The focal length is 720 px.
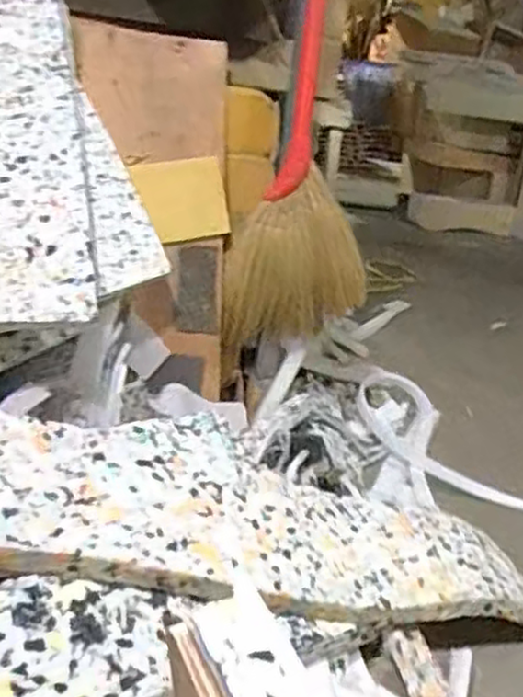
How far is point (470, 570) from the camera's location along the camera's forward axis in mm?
1108

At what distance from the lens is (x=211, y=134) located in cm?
133.2

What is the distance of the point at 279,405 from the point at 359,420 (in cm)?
38.4

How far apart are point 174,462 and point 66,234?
37.8 cm

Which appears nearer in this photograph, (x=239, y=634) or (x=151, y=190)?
(x=239, y=634)

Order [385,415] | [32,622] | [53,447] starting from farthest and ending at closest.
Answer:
[385,415], [53,447], [32,622]

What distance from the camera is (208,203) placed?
1323 millimetres

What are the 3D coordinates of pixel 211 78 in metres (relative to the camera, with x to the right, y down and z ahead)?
(-0.094, -0.517, 1.355)

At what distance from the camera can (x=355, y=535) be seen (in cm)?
110.4

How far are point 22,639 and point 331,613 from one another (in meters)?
0.397

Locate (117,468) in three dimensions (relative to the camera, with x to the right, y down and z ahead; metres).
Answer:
(-0.182, 0.152, 0.959)

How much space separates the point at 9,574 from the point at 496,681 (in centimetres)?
68.7

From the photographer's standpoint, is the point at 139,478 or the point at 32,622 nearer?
the point at 32,622

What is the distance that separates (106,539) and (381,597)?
39.9cm

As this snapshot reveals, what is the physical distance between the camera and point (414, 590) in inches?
41.15

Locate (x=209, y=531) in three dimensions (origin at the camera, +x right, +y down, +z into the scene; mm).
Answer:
(-64, 233, 953)

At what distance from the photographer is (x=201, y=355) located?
4.472ft

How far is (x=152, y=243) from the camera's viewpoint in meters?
1.251

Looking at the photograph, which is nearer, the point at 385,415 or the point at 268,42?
the point at 268,42

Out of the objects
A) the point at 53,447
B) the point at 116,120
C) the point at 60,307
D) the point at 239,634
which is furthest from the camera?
the point at 116,120

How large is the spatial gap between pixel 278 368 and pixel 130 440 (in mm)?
525

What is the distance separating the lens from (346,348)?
2.298 m

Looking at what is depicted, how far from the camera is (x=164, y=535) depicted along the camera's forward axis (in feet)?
2.984
